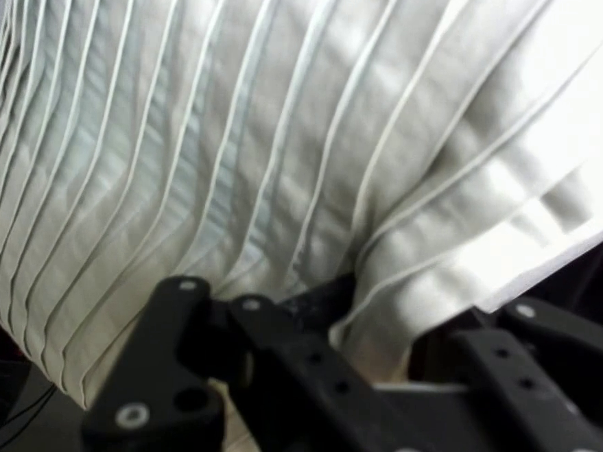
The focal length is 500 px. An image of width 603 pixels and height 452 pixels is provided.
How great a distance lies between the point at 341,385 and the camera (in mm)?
87

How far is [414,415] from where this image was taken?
0.08 m

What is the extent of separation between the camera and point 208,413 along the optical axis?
8.6cm

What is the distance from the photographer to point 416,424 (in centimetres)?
7.6

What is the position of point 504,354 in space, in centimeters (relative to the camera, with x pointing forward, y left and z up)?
(9.8, -3.9, -2.5)

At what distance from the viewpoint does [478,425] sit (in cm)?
8.8

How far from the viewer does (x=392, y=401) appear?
0.284 ft

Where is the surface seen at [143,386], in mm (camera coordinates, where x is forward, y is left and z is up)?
(90, 29, -29)

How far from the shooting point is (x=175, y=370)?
94 mm

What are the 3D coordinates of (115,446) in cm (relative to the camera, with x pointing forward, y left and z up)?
(7.6, 2.9, -3.4)

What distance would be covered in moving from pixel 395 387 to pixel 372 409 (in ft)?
0.04

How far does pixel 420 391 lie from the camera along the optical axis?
0.09 meters

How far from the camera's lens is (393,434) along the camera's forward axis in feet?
0.24
